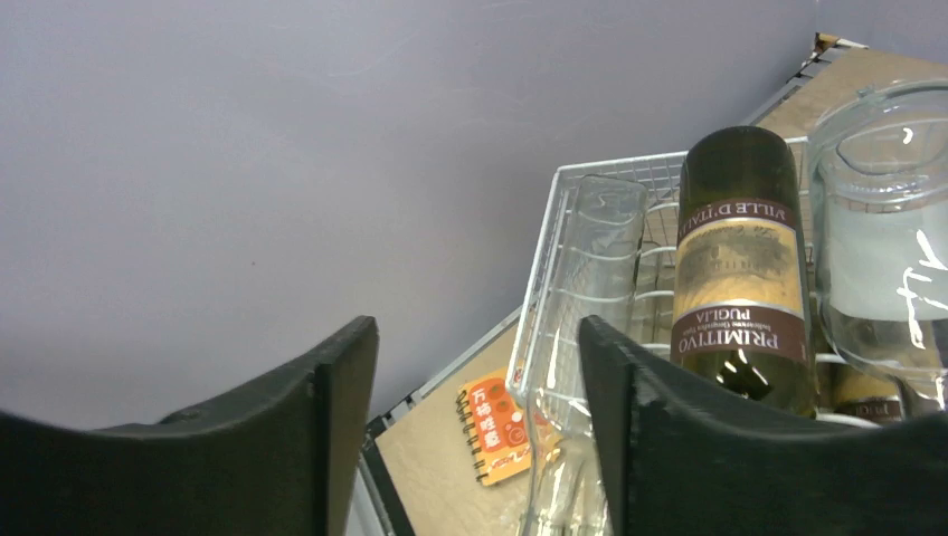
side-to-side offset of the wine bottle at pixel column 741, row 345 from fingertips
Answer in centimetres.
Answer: Right 13.4 cm
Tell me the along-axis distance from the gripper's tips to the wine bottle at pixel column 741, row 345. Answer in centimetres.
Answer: 4.5 cm
